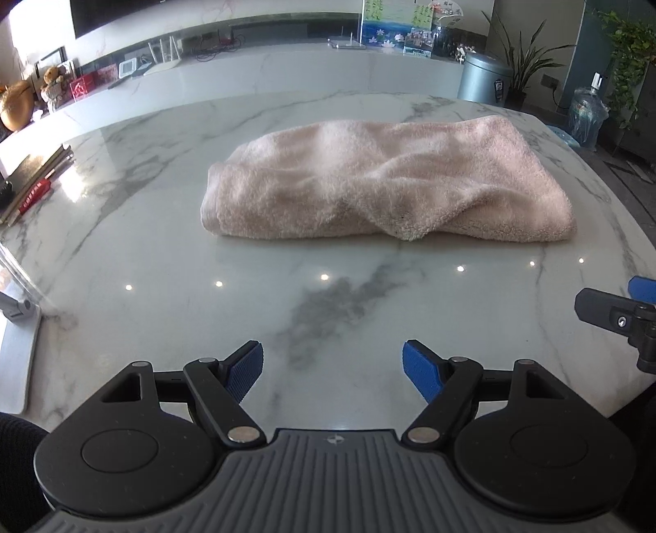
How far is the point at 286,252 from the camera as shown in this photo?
0.234m

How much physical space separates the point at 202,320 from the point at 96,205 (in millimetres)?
234

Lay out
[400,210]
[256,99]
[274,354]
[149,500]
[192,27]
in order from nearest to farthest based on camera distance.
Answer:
[149,500] → [274,354] → [400,210] → [256,99] → [192,27]

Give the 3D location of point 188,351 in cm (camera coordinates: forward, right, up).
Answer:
(18.1, -9.5, -5.1)

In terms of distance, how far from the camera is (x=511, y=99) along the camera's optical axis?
53.96 inches

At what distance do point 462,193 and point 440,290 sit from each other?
81 millimetres

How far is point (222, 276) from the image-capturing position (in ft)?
0.717

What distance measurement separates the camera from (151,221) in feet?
0.835

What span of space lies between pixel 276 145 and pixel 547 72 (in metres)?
2.270

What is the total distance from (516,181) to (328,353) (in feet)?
0.855

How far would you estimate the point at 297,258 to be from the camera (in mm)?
231

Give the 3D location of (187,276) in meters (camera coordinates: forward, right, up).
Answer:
(0.217, -0.112, -0.003)

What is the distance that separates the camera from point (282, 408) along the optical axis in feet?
0.534

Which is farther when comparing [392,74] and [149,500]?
[392,74]

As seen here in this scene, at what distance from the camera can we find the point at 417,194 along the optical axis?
0.219m

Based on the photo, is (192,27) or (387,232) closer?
(387,232)

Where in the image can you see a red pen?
(35,192)

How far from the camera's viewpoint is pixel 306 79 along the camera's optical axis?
124.7 cm
